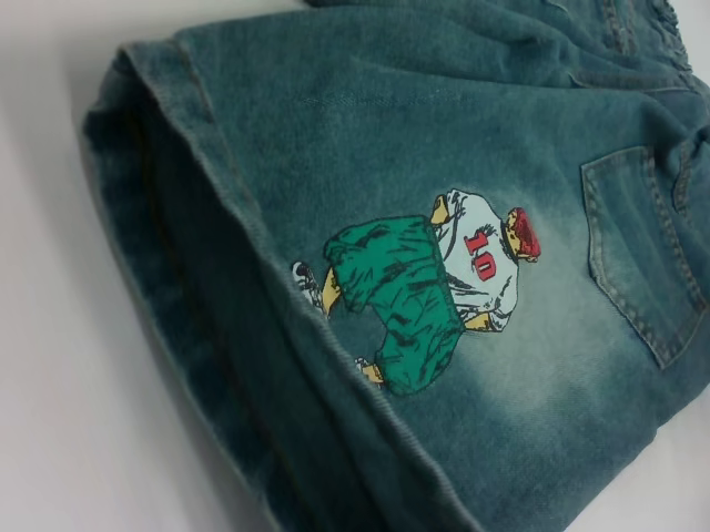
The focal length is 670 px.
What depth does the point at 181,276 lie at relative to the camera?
0.172 meters

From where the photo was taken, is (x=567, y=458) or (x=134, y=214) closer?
(x=134, y=214)

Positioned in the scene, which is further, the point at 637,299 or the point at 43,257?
the point at 637,299

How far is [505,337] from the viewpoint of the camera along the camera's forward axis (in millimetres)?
272

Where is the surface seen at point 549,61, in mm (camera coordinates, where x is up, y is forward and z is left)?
(98, 322, -95)

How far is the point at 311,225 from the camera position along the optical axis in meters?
0.207

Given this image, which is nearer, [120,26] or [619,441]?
[120,26]

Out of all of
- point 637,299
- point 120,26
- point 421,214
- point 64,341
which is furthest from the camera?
point 637,299

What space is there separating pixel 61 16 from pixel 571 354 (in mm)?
241

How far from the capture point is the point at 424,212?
251 millimetres

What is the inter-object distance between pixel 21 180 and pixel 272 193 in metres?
0.069

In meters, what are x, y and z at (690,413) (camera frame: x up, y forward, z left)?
(-0.086, 0.404, -0.203)

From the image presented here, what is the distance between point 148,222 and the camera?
0.555 ft

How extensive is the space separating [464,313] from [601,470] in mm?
99

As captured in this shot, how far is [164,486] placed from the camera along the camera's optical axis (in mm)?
157

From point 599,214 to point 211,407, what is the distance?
261 mm

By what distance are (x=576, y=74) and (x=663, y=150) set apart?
0.105m

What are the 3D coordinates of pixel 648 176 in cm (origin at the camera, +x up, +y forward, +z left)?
(5.8, 42.4, -18.7)

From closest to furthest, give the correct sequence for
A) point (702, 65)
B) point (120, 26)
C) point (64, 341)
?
1. point (64, 341)
2. point (120, 26)
3. point (702, 65)

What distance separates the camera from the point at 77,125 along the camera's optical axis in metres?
0.163

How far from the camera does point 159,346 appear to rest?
0.165 meters

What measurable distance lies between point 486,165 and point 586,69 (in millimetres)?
127

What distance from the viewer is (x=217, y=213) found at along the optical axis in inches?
6.64
